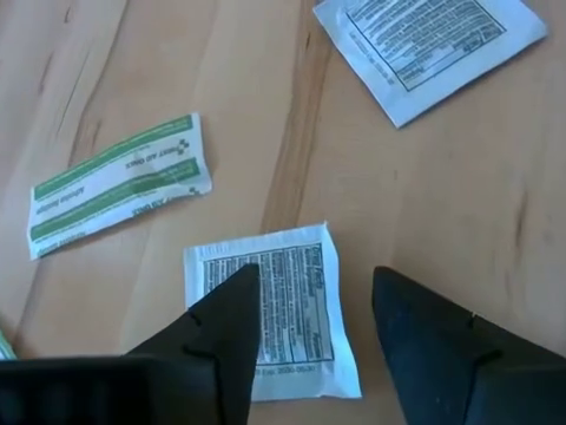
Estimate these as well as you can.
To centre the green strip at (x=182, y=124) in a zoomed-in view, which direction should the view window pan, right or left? left
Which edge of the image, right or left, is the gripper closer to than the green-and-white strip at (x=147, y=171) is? right
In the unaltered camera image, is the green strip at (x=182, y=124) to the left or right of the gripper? left
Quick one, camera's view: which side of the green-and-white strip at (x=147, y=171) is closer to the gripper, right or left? right
